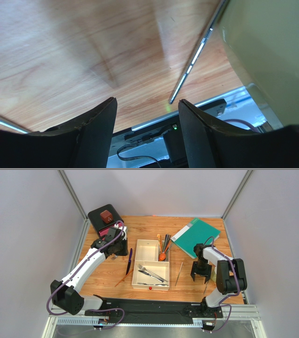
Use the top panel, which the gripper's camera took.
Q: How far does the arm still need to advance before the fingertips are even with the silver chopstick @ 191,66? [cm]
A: Approximately 3.2 cm
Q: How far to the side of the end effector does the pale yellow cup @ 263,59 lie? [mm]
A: Right: 64 mm
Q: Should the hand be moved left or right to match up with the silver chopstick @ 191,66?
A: Right
